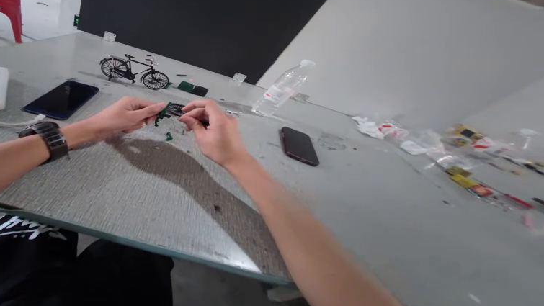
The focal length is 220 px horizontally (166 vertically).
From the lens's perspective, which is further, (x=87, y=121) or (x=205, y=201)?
(x=205, y=201)

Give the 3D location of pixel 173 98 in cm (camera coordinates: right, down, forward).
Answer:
(-22.8, -17.1, 51.2)

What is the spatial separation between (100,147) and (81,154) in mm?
31

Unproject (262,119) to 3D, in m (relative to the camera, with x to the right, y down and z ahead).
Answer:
(-0.020, -0.122, 0.683)

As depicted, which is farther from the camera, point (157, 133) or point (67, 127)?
point (157, 133)

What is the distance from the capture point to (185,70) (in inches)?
27.54

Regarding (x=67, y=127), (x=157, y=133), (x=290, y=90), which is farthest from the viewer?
(x=290, y=90)

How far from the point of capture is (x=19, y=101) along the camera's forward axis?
23.9cm

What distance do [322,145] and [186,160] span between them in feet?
1.473

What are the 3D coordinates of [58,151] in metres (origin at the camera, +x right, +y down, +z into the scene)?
(-0.251, 0.012, 0.215)

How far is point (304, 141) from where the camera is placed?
658mm

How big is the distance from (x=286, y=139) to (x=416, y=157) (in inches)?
24.40

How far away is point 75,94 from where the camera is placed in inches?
12.60

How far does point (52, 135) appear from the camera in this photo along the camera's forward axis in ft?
0.652

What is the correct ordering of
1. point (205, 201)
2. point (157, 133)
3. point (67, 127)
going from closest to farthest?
point (67, 127)
point (205, 201)
point (157, 133)

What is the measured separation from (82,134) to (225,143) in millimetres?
195

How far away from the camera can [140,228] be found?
10.05 inches

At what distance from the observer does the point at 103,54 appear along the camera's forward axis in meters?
0.510

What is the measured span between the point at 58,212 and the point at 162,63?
0.661 metres

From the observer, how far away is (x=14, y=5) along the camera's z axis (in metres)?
0.971

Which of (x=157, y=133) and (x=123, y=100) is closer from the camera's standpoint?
(x=123, y=100)

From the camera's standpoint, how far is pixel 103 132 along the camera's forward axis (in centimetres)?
25.2

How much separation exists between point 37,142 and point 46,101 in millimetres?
177
